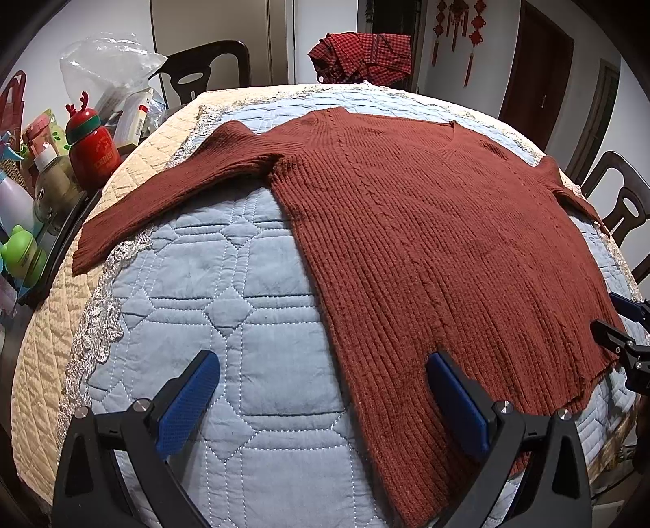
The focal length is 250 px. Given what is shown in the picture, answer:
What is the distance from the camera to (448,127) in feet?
0.83

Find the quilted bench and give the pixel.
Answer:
(244, 325)

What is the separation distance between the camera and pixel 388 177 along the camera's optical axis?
0.18 meters

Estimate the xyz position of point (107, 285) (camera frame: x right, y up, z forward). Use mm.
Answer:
(-151, -12, 124)

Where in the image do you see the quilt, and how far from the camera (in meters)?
(228, 309), 0.121 meters

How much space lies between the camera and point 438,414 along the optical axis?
8.2cm

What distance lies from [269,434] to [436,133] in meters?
0.31

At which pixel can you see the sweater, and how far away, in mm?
[427, 244], 137 mm

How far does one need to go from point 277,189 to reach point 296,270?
0.249 feet

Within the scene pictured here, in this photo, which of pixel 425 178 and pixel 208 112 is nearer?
pixel 425 178

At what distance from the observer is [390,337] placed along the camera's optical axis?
0.352 feet

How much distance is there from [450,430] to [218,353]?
11.1 centimetres

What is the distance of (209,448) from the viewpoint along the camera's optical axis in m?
0.08

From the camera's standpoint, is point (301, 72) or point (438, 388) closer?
point (438, 388)

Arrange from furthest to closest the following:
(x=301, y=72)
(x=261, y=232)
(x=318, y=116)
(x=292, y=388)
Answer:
1. (x=301, y=72)
2. (x=318, y=116)
3. (x=261, y=232)
4. (x=292, y=388)

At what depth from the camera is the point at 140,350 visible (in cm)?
10.1

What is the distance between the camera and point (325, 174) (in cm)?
17.8

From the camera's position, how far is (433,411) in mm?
83

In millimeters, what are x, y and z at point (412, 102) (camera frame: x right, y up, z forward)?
(183, 342, 421)

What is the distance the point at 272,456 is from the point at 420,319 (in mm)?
92
